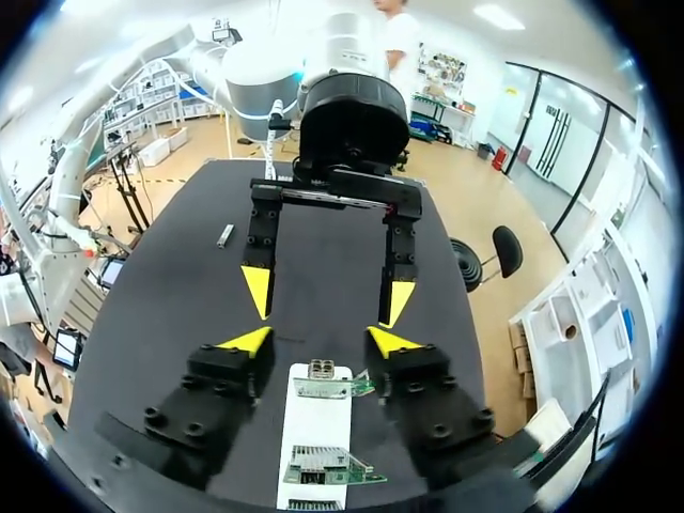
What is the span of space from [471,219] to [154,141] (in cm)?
405.7

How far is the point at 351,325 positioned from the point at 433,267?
202 mm

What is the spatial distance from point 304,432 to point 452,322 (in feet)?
0.919

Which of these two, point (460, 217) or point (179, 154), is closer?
point (460, 217)

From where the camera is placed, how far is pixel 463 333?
305mm

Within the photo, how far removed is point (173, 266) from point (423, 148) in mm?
3424

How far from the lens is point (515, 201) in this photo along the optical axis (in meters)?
2.281

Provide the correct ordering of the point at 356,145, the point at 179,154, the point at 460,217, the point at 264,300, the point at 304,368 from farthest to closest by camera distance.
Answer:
the point at 179,154, the point at 460,217, the point at 304,368, the point at 264,300, the point at 356,145

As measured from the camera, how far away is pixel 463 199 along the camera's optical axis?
2.040 meters

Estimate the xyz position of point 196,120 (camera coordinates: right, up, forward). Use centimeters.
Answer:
(-260.4, 256.0, 336.6)

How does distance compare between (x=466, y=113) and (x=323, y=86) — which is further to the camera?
(x=466, y=113)

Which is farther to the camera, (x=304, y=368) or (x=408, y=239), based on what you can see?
(x=304, y=368)

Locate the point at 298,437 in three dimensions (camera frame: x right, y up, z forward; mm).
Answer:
(-34, -220, 193)

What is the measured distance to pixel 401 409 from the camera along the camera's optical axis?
2.17 inches

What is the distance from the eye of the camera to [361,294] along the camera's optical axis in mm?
348

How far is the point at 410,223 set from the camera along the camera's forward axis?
175 mm

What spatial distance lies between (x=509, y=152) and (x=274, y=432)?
15.657ft

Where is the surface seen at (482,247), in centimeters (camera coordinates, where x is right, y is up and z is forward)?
(129.8, 1.7, 157.5)

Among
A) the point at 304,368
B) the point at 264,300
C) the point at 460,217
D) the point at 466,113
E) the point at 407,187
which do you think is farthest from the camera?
the point at 466,113

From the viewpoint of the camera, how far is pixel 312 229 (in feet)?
1.427

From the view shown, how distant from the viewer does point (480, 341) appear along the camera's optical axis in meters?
1.037

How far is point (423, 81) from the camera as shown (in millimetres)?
2778

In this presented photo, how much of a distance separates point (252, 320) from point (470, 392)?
0.346 metres
